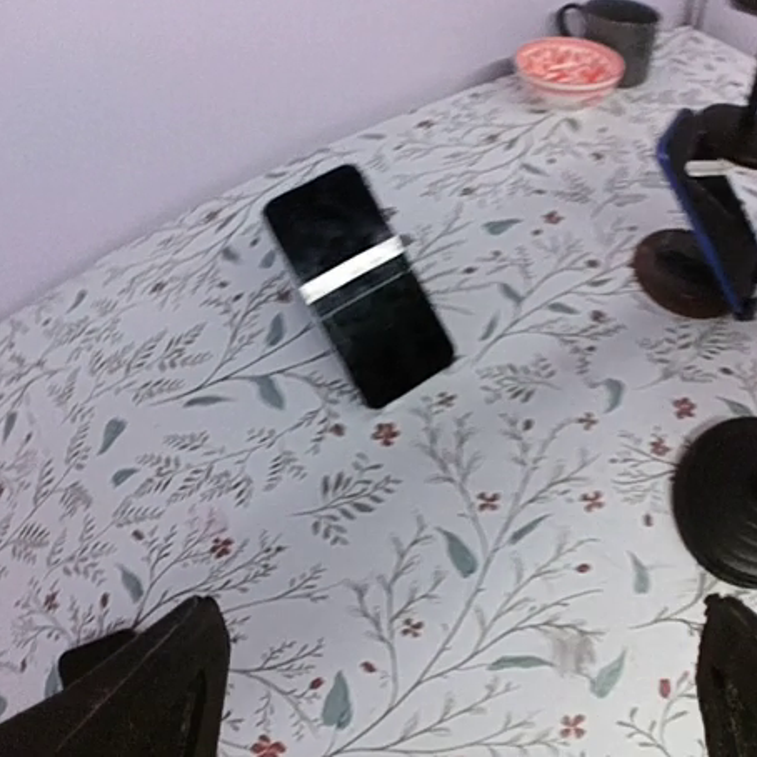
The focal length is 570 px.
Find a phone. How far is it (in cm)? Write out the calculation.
Position in the image: (357, 282)
Edges: (307, 182), (411, 389)
Span in the image = sqrt((411 - 307)^2 + (389 - 182)^2) = 232 px
Real span ≈ 14.4 cm
Depth = focal length * real span / span in the image = 570 * 14.4 / 232 = 35.4 cm
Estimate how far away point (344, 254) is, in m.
0.337
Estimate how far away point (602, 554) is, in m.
0.306
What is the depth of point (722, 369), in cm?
37.4
